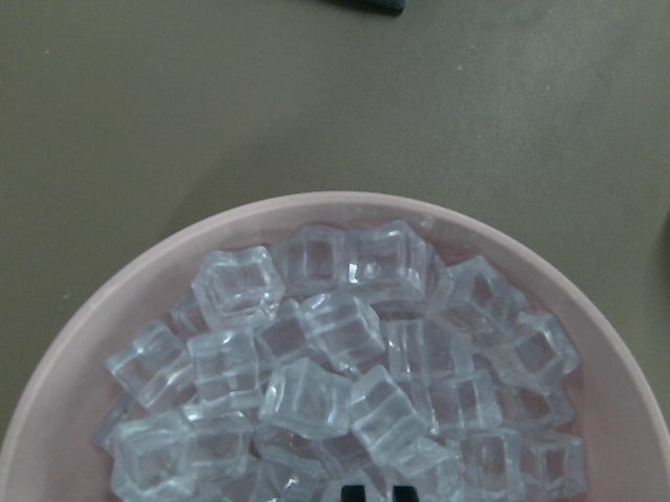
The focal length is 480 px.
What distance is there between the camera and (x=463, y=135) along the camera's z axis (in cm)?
24.5

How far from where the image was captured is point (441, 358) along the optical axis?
17.3 cm

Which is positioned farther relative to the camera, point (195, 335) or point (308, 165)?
point (308, 165)

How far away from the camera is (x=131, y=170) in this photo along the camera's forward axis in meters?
0.242

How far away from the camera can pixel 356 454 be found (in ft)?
0.542

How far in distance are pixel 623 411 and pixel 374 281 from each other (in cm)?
10.1

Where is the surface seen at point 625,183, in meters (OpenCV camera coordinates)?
(0.146, -0.033, 0.244)

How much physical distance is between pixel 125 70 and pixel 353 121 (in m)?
0.118

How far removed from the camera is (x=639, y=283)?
24.1 centimetres

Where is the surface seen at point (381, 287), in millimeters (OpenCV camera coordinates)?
(16, 13, 172)

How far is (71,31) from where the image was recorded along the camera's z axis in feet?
0.806

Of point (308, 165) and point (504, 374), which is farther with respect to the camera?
point (308, 165)

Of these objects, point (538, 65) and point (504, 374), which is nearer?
point (504, 374)

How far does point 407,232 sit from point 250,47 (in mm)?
140

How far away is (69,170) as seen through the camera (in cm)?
24.1

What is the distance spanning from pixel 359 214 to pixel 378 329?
0.042 metres

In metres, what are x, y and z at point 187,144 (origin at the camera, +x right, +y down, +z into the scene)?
(-0.075, -0.053, 0.243)

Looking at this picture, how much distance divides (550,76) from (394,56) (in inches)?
3.17

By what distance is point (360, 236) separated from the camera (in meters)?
0.172

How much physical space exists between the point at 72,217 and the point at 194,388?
12.6 centimetres

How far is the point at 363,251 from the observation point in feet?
0.563
